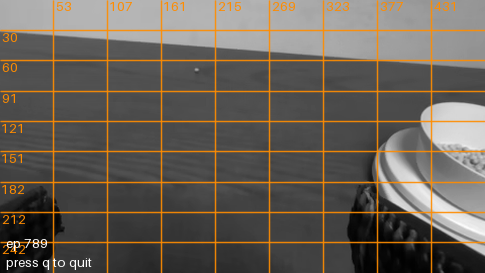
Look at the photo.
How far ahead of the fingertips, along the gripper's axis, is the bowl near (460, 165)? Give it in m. 0.123
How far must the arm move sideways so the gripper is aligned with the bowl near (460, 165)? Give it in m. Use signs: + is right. +0.188
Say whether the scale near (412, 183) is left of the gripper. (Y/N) N.
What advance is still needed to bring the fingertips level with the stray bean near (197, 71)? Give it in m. 0.418
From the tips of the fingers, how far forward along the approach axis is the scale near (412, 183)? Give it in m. 0.151
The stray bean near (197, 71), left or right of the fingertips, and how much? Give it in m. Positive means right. -0.017
